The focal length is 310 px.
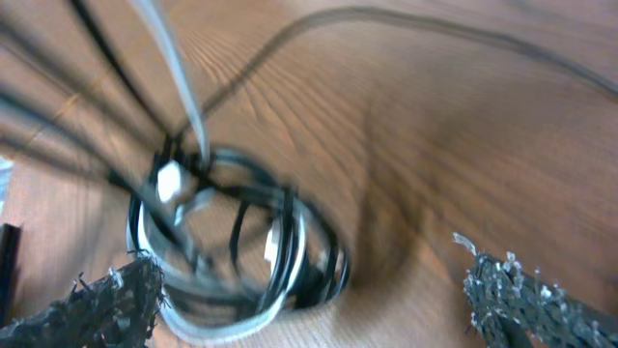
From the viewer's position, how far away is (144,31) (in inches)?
30.24

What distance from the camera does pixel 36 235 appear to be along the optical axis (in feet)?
1.52

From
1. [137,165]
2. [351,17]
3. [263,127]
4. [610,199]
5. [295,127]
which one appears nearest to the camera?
[610,199]

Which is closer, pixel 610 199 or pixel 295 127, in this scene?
pixel 610 199

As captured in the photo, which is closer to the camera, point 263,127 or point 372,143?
point 372,143

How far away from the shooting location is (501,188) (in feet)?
0.65

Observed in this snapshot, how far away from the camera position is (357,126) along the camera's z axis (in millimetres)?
283

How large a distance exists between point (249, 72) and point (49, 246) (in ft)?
1.19

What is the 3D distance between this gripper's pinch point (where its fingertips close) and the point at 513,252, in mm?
142

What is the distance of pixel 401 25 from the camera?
1.101 feet

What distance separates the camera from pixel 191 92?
1.585 ft

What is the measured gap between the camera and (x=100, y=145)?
0.54 metres

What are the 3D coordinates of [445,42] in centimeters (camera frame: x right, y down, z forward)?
(13.0, -12.2, 29.1)

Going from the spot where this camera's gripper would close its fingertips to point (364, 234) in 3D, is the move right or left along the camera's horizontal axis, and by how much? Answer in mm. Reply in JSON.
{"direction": "right", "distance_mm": 42}

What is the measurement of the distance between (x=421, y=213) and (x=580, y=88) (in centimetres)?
13.6

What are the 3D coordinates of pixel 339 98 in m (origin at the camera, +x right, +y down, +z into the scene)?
(0.034, -0.075, 0.317)

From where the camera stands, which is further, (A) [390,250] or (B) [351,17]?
(B) [351,17]

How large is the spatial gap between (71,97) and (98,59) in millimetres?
114

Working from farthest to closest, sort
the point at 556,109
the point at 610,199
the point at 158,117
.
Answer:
the point at 158,117 > the point at 556,109 > the point at 610,199

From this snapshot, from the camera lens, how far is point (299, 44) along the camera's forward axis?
411 millimetres

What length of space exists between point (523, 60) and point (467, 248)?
0.16 metres

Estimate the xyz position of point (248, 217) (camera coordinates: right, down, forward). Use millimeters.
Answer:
(-52, 40, 283)

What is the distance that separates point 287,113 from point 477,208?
21.2 cm

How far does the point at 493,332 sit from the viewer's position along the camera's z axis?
0.08 meters

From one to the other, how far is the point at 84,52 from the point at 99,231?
1.829ft

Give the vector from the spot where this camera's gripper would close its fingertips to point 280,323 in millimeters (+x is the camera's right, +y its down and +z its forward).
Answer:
(-17, 69, 120)

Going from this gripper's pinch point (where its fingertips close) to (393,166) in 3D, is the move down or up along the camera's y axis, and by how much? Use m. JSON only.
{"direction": "up", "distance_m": 0.039}
